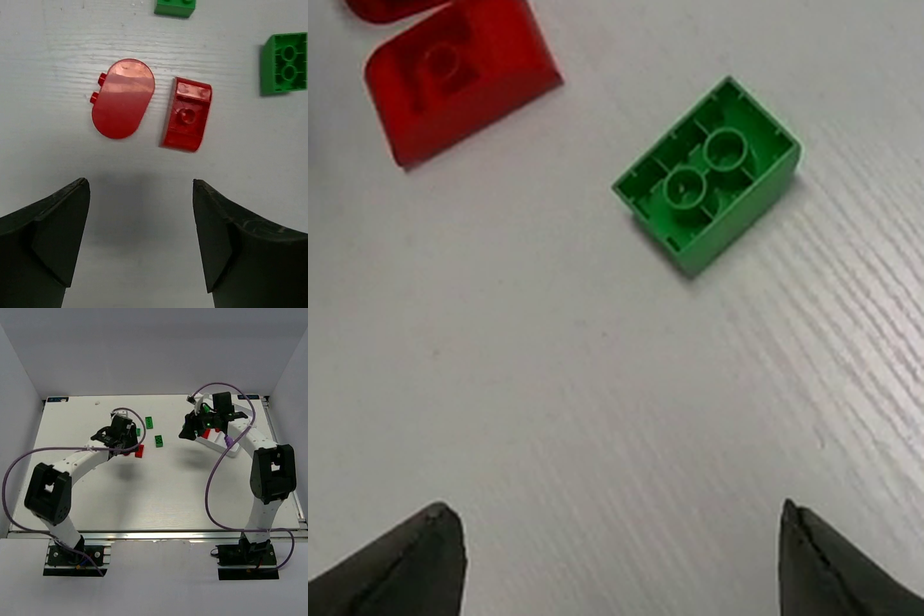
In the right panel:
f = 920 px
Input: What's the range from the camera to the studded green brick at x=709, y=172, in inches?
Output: About 10.8 in.
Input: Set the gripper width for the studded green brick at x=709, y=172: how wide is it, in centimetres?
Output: I'd say 4.9 cm.
